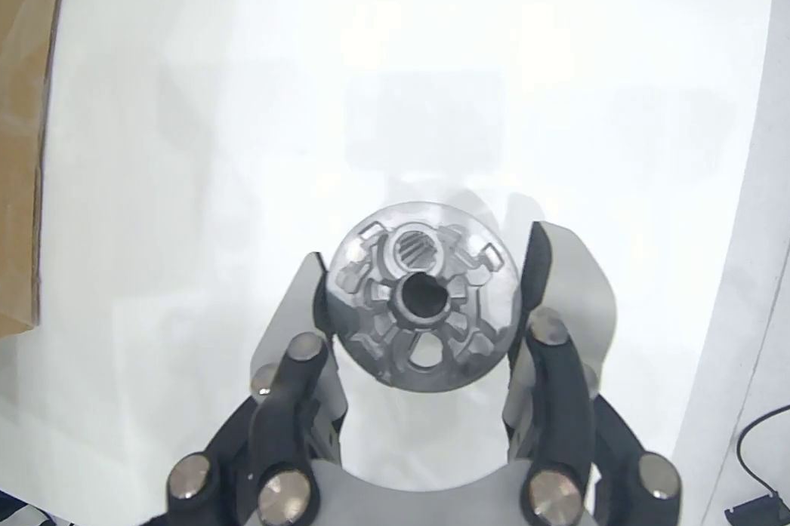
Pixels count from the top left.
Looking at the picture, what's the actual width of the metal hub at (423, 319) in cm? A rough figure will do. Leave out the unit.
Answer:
5
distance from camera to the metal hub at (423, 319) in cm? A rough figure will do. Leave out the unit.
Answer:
10
